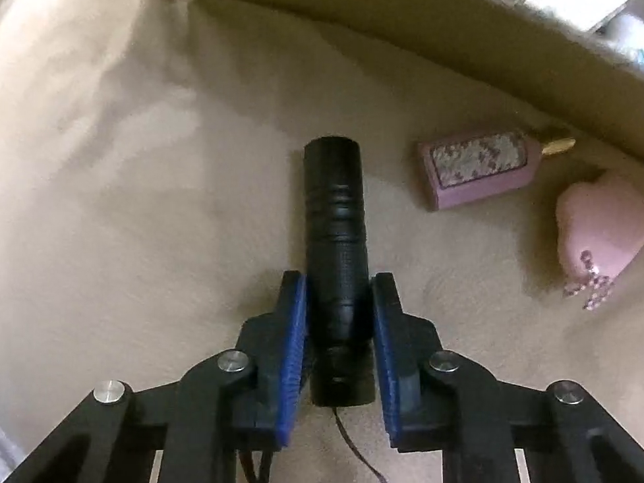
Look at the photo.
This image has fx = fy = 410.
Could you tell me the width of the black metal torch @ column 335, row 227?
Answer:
approx. 0.018 metres
